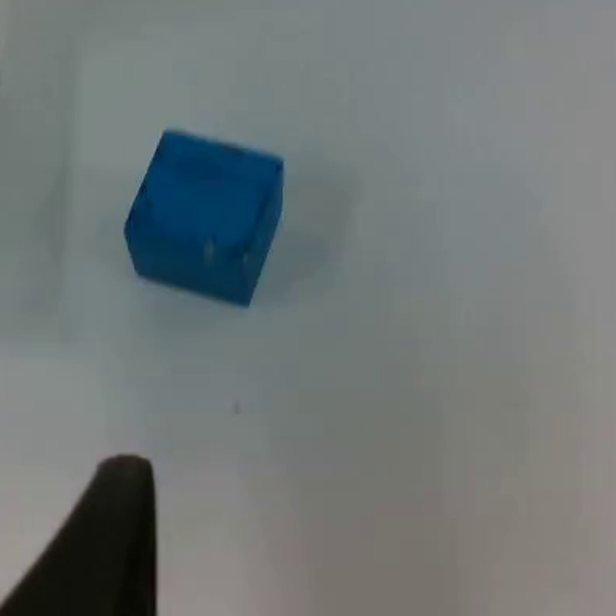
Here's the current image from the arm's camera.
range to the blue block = 36.3 centimeters
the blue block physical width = 6.0 centimeters
